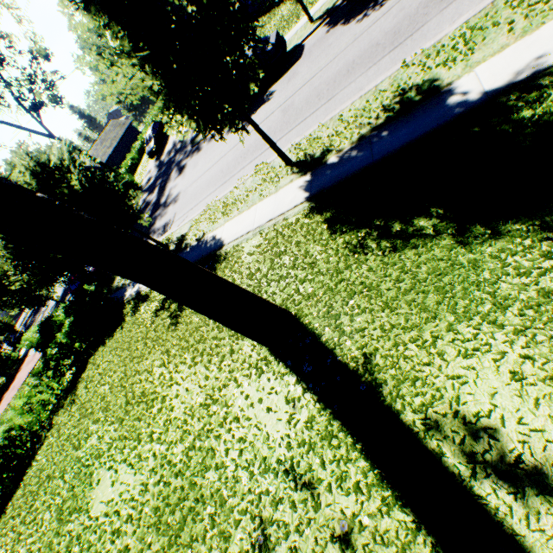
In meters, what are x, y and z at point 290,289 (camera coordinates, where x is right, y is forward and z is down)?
(0.31, 5.97, 0.29)

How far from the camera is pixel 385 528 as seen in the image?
9.02 ft

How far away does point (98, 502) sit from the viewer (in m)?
6.44

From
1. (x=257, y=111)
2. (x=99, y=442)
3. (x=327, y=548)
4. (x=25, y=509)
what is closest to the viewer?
(x=327, y=548)

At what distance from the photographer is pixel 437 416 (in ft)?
9.94

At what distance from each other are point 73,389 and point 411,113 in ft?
52.5

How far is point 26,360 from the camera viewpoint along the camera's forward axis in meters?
28.9

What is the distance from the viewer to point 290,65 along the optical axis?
14008 mm

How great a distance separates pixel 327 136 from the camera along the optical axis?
26.9ft

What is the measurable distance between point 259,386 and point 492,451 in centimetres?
344

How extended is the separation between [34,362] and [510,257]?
3374 centimetres

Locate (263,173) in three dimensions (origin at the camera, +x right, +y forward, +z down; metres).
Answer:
(-0.46, 10.08, -3.76)

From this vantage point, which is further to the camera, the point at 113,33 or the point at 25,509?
the point at 25,509

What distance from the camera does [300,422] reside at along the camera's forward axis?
412 centimetres

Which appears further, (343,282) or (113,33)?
(113,33)

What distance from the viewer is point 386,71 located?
794 cm

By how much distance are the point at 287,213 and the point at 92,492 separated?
28.6 ft

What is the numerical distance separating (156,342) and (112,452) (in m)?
3.11

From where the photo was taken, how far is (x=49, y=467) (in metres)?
9.23

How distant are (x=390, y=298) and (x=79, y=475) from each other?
961 centimetres

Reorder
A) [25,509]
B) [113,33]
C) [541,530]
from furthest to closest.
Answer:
[25,509] → [113,33] → [541,530]

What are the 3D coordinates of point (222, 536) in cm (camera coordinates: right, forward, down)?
(-76, 390, 366)

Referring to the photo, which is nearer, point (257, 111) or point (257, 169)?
point (257, 169)
